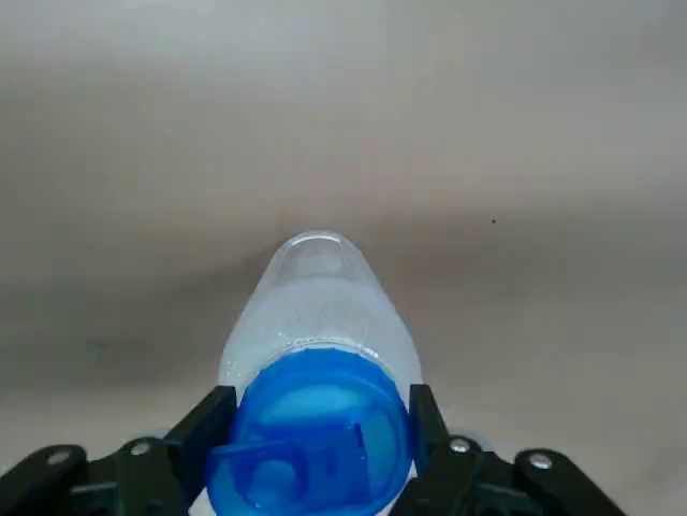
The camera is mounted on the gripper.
The spot at (463, 51) and the spot at (187, 110): distance?
A. 36.8 cm
B. 13.2 cm
C. 22.1 cm
D. 61.3 cm

C.

I'm trying to tell which is farther from the camera, the spot at (187, 110) or the spot at (100, 323).
A. the spot at (187, 110)
B. the spot at (100, 323)

B.

Is the spot at (574, 373) or the spot at (463, 51) the nearer one?
A. the spot at (463, 51)
B. the spot at (574, 373)

A.

Depth to the spot at (220, 282), please.
A. 18.4 cm
B. 38.1 cm

B.

Where along the depth axis is the spot at (521, 201), counting from the camera?
A. 10.8 cm
B. 16.0 cm
C. 23.7 cm
D. 35.0 cm

D.

From where this photo was taken, how far away is the spot at (382, 139)?
A. 33.7 cm
B. 57.7 cm

A.

